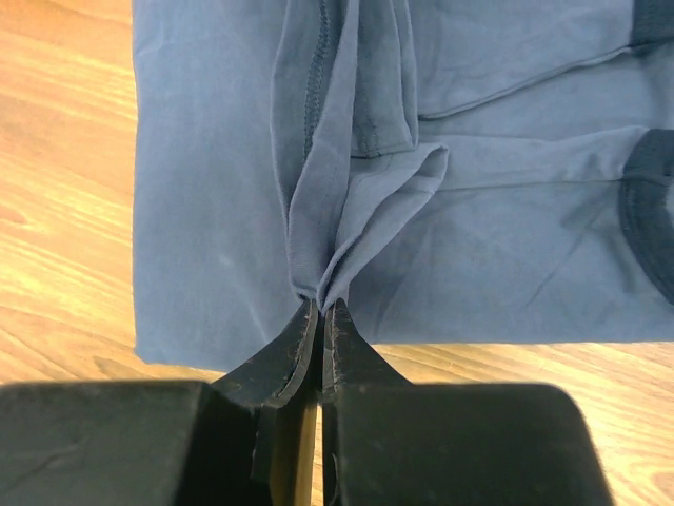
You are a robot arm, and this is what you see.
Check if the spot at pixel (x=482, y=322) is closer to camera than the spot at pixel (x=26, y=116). Yes.
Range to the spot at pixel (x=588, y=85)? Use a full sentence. From the viewpoint of this photo, the spot at pixel (x=588, y=85) is 190 millimetres away.
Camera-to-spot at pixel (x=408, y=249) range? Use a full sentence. Looking through the camera, the spot at pixel (x=408, y=249) is about 203 millimetres away.
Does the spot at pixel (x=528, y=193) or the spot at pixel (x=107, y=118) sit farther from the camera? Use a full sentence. Looking at the spot at pixel (x=528, y=193) and the spot at pixel (x=107, y=118), the one further back is the spot at pixel (x=107, y=118).
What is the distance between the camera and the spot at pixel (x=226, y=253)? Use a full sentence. Along the camera's viewing axis, the spot at pixel (x=226, y=253) is 216 millimetres out.
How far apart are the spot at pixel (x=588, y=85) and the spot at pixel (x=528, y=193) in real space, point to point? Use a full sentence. The spot at pixel (x=588, y=85) and the spot at pixel (x=528, y=193) are 56 millimetres apart.
